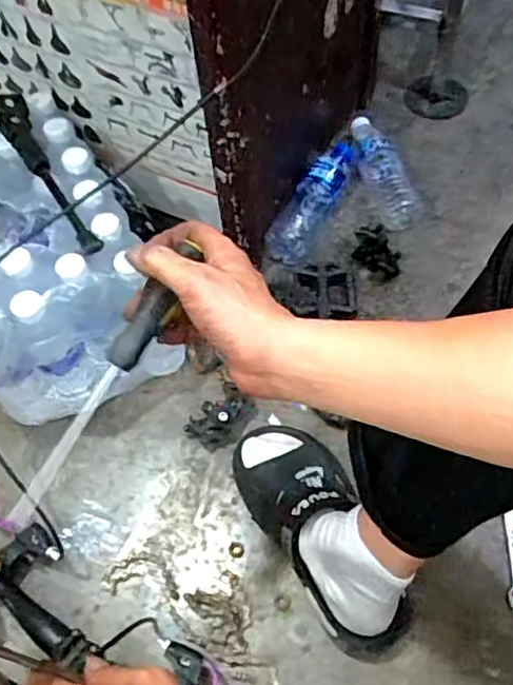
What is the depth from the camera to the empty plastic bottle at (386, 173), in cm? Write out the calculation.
Opposite edges: (357, 116), (408, 227)
True size parallel to the image plane ≈ 19.2 cm
Size in the image = √((408 - 357)² + (227 - 116)²) = 122 px
Focal length ≈ 650 px
Distance = focal length · true size / size in the image = 650 · 19.2 / 122 = 102.3 cm
